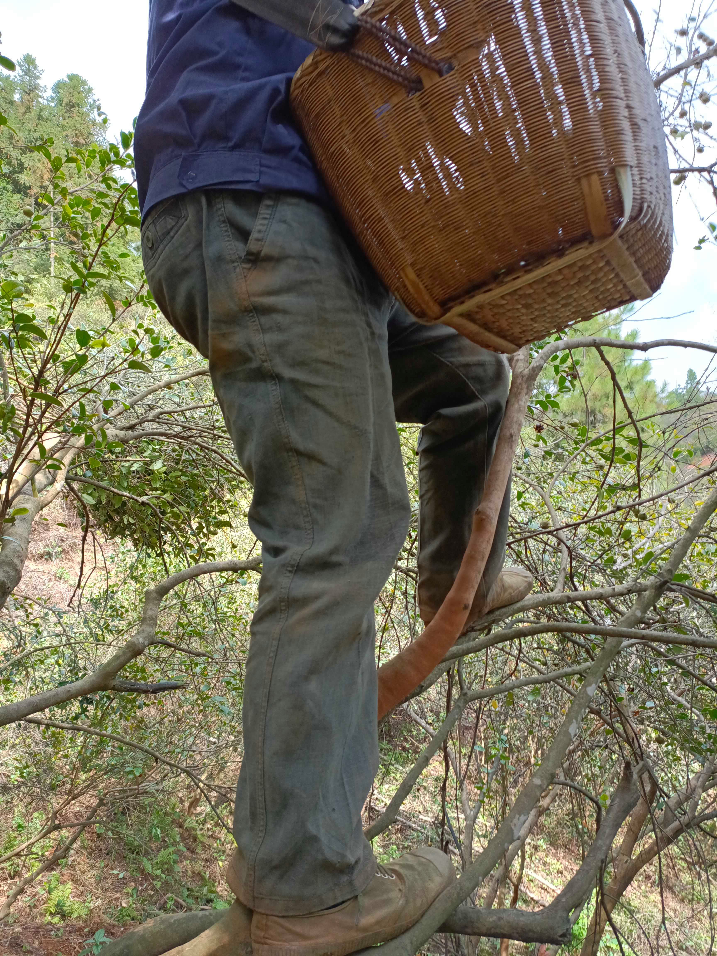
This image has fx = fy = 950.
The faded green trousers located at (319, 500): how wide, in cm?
33.9
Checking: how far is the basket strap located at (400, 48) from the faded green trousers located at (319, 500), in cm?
57.4
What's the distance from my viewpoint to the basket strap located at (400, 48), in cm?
116.0
